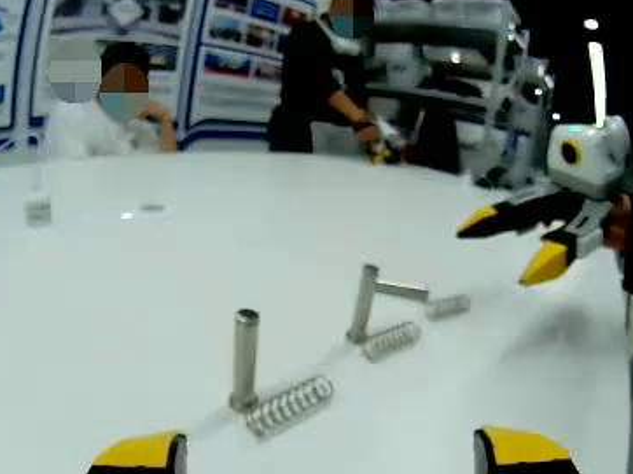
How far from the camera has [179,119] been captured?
2185 mm

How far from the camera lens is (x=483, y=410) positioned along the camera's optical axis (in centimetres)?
20.1

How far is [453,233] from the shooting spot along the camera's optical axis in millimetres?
623

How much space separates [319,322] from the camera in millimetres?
283

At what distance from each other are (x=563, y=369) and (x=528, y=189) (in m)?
0.194

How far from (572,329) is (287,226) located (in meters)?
0.382

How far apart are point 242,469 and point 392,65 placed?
10.149ft

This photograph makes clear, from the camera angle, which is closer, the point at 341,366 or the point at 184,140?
the point at 341,366

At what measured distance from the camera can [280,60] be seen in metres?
2.540

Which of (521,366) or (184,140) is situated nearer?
(521,366)

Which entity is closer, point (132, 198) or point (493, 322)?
point (493, 322)

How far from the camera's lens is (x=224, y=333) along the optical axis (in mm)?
248

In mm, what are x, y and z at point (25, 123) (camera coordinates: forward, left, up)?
(1474, 1564, 643)

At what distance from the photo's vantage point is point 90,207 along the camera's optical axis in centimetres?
47.0

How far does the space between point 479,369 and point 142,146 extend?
139.6 cm

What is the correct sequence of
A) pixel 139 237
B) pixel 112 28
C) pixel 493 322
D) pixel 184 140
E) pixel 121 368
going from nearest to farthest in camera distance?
1. pixel 121 368
2. pixel 493 322
3. pixel 139 237
4. pixel 112 28
5. pixel 184 140

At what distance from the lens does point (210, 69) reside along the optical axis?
2195 millimetres

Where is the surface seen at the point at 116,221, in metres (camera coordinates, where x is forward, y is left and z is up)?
(0.428, 0.257, 0.024)

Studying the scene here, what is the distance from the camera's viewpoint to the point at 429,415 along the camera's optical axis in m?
0.195

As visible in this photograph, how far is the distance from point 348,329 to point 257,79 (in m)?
2.551

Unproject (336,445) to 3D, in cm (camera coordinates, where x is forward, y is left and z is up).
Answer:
(16.7, -1.0, -10.5)

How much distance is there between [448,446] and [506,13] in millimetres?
2629

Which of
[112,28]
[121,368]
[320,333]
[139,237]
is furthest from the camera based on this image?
[112,28]
